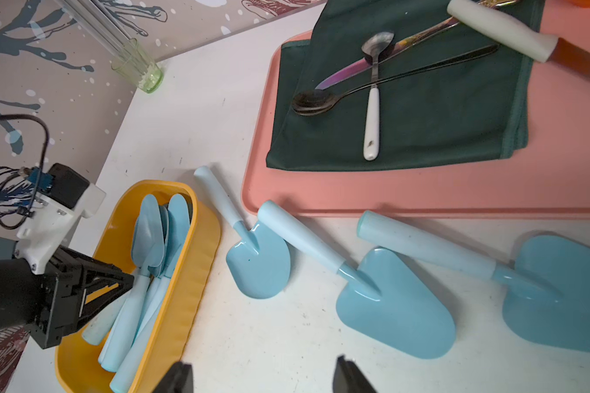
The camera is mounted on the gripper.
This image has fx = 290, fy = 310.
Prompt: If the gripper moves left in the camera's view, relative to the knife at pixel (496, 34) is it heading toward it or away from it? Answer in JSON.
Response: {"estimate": "away from it"}

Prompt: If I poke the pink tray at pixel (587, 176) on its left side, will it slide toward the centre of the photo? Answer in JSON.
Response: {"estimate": "no"}

